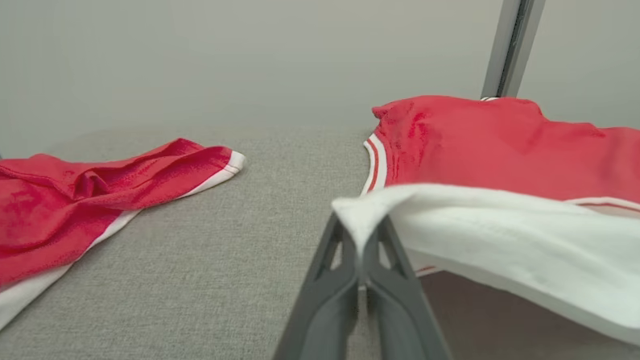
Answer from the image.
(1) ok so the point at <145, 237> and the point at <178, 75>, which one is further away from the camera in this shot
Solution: The point at <178, 75> is farther.
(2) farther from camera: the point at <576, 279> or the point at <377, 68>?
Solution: The farther one is the point at <377, 68>.
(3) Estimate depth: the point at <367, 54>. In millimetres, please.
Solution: The camera is 695 mm from the point at <367, 54>.
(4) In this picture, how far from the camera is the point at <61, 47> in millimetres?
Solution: Maybe 734 mm.
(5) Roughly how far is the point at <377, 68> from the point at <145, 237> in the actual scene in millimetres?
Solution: roughly 541 mm
